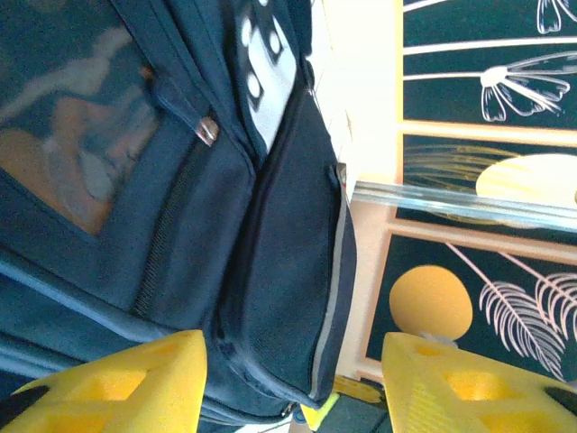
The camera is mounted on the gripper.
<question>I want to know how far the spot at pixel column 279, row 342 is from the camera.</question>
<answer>20.6 cm</answer>
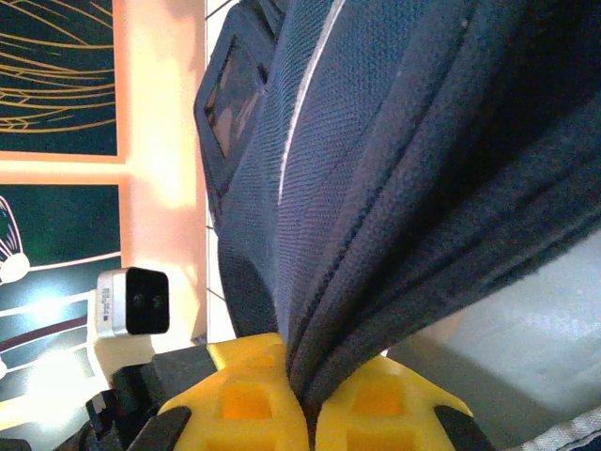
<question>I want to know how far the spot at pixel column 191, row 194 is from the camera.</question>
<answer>62.0 cm</answer>
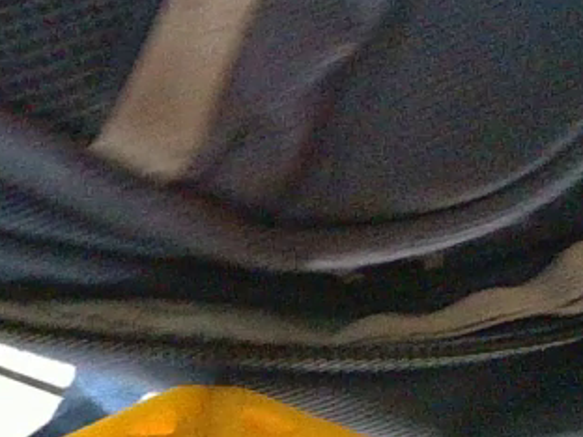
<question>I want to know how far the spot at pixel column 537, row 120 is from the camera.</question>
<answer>9.8 cm</answer>
